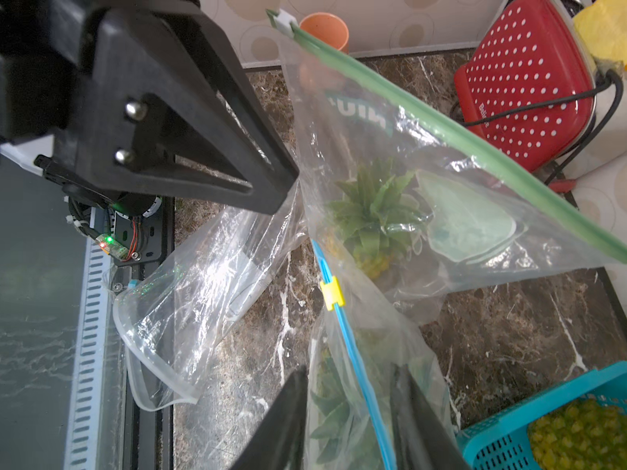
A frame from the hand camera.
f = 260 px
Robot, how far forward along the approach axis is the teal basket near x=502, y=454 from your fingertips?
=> 14.3 centimeters
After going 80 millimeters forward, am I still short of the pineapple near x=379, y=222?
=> yes
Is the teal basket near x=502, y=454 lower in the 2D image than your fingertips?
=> yes
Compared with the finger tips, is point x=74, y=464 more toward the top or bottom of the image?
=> bottom
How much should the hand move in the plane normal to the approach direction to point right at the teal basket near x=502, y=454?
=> right 21.8 centimeters, down 34.2 centimeters
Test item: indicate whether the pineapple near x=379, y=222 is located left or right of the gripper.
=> right
